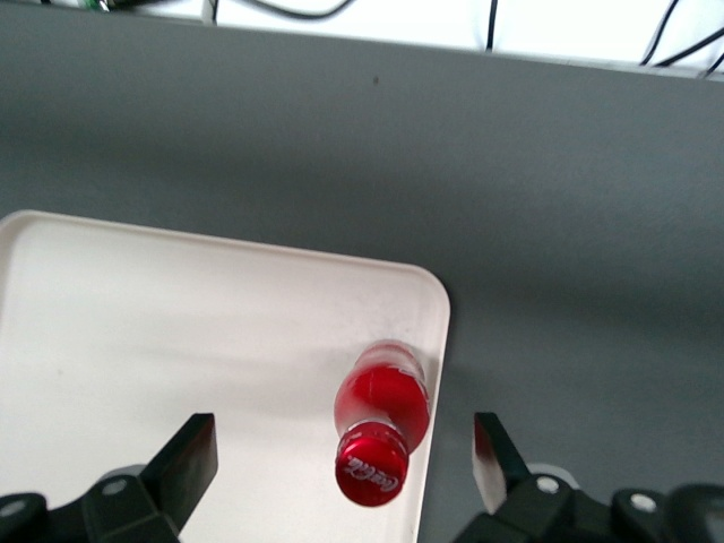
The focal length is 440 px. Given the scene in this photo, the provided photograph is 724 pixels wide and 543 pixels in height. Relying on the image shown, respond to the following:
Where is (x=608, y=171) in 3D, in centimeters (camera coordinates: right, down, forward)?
(19.5, -8.2, 35.0)

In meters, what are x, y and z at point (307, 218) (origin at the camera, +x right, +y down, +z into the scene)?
(-0.049, -0.044, 0.359)

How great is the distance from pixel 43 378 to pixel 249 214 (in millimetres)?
222

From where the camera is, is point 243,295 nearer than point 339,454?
No

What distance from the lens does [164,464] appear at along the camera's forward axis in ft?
0.355

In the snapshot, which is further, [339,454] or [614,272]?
[614,272]

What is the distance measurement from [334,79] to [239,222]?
0.143 meters

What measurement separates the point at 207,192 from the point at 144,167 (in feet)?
0.196

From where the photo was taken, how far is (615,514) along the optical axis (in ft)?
0.295

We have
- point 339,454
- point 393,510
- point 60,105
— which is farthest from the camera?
point 60,105

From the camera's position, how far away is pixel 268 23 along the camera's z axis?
1.291ft

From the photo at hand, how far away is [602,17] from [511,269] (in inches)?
9.86

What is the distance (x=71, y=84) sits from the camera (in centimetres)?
37.3

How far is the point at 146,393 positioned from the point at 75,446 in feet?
0.247

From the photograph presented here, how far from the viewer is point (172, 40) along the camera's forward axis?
37.1cm

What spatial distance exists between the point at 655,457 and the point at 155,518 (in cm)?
38.5

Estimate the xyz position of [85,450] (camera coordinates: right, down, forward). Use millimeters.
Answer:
(-234, 149, 359)

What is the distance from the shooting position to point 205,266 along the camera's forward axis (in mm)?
360

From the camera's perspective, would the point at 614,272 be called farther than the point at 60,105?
No

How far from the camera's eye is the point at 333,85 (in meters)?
0.363

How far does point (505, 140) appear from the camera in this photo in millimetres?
354

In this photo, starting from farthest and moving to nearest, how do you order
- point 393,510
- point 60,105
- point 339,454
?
point 60,105
point 393,510
point 339,454

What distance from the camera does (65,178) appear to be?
1.214 feet
